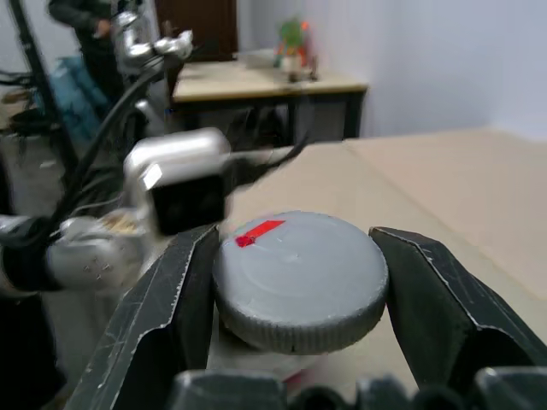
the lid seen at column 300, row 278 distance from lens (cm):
8.4
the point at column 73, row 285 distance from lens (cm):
26.2
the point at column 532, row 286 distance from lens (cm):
31.0
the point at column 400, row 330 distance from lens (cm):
8.3
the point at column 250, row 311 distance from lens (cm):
7.6
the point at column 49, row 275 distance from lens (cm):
25.9
